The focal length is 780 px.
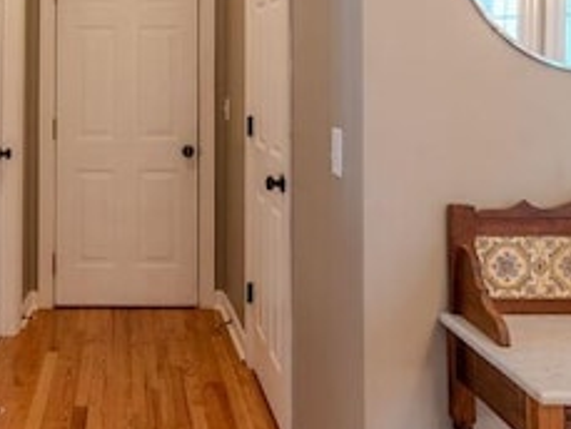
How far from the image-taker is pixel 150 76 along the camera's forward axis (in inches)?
163

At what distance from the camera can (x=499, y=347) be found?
1.63 meters

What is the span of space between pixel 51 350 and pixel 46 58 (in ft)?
5.05

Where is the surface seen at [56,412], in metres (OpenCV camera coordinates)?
(-0.88, 0.75, 2.94)

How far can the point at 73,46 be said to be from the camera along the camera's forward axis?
159 inches

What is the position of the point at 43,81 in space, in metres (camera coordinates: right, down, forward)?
(-1.31, -0.72, 4.00)

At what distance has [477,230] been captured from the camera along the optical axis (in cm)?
183

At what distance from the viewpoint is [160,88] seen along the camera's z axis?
13.7 ft

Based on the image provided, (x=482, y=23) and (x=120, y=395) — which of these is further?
(x=120, y=395)

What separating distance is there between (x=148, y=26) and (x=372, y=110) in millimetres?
2600

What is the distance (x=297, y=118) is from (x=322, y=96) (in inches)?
13.7

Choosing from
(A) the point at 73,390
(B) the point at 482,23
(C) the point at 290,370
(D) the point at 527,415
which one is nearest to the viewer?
(D) the point at 527,415

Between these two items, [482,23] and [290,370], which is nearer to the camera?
[482,23]

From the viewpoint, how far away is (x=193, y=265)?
4325mm

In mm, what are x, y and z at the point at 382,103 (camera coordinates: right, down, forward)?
(209, -254, 1801)

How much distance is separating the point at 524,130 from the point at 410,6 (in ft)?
1.25

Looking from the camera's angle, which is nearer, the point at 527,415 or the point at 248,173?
the point at 527,415

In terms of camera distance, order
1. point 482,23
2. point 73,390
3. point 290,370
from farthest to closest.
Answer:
point 73,390, point 290,370, point 482,23

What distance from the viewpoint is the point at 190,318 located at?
4.19 metres

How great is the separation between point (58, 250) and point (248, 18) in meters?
1.69

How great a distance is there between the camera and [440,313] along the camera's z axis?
185cm

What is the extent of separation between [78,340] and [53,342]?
0.40 ft

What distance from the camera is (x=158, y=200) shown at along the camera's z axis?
4.25 meters
